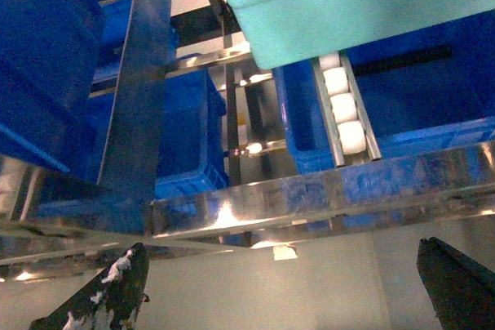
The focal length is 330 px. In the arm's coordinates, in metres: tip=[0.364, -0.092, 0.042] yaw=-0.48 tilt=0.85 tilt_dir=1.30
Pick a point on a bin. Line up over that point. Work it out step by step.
Bin: pixel (355, 12)
Where the gripper would land: (322, 266)
Offset right in the picture: about 0.049 m
Offset up in the picture: about 0.215 m
Picture right, in the arm's axes = (cos(yaw), sin(yaw)) = (cos(-0.48), sin(-0.48)) = (0.887, -0.462)
Picture up, in the arm's axes = (-sin(yaw), cos(yaw)) = (0.462, 0.887)
Move = offset right * picture right + offset up * picture up = 0.049 * (0.887, -0.462) + 0.215 * (0.462, 0.887) = (0.143, 0.168) m
Target = tip + move = (0.364, -0.092) + (0.143, 0.168) = (0.507, 0.076) m
Length of the move = sqrt(0.143^2 + 0.168^2) = 0.221 m
Lined up already (within 0.02 m)? 0.221 >= 0.02, so no
